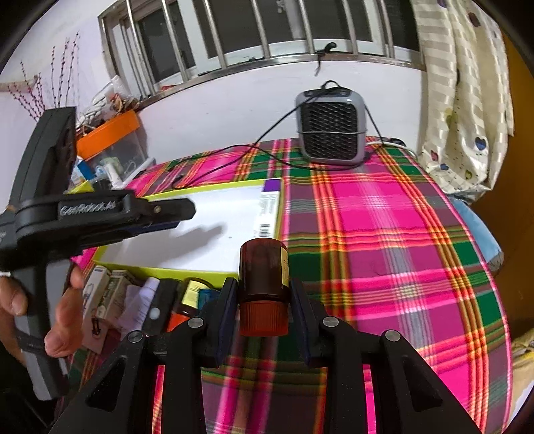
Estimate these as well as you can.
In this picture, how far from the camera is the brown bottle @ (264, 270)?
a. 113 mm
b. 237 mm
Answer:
a
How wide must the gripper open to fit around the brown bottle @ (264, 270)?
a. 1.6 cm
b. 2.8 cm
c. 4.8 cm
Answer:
b
